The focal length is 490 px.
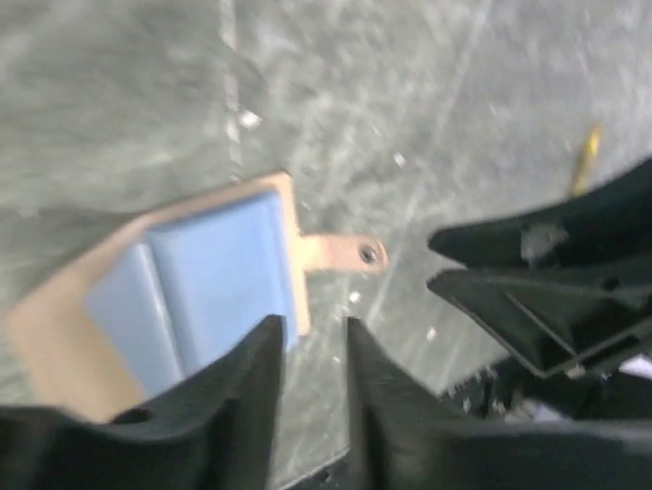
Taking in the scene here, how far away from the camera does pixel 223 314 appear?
25.1cm

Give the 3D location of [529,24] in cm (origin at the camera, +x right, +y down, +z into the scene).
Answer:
(14.7, -15.9, 35.9)

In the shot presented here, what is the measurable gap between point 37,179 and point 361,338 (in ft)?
0.504

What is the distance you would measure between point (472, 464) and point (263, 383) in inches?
3.36

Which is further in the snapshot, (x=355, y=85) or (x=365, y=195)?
(x=365, y=195)

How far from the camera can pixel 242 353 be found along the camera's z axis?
0.108 metres

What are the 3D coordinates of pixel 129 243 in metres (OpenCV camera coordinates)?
(-0.088, 0.000, 0.220)

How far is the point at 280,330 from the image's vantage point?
0.144m

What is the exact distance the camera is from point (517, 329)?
0.837 feet

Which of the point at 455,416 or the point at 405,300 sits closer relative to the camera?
the point at 455,416

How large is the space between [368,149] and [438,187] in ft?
0.253

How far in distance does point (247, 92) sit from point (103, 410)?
0.552 feet

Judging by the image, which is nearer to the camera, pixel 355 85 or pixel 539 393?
pixel 355 85

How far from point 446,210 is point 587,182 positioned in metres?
0.209

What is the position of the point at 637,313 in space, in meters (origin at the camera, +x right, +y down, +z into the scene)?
(0.140, 0.031, 0.217)

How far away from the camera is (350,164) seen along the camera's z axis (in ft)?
0.968

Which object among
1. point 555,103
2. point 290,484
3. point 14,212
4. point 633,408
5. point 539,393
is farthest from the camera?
point 539,393

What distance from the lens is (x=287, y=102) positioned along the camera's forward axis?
0.256 meters

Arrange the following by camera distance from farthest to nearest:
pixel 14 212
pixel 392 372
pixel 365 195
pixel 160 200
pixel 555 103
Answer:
1. pixel 555 103
2. pixel 365 195
3. pixel 160 200
4. pixel 14 212
5. pixel 392 372

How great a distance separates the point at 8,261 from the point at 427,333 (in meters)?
0.301

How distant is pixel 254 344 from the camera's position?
114mm

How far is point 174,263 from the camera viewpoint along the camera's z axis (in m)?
0.230

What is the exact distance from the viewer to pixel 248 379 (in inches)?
3.69
